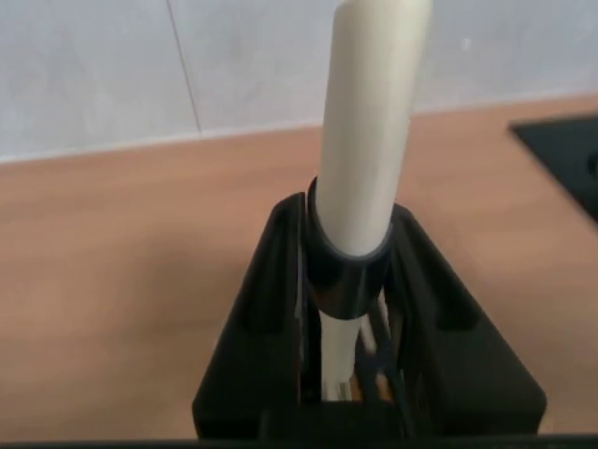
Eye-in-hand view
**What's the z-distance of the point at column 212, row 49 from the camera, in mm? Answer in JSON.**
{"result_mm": 590}

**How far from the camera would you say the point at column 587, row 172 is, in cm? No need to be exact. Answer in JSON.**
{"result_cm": 60}

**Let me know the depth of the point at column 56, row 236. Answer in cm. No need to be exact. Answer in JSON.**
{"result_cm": 51}

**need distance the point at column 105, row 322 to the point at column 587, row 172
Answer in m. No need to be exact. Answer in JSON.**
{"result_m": 0.69}

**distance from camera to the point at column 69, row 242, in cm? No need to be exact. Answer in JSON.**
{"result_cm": 50}

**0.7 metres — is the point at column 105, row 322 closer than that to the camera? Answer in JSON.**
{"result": true}

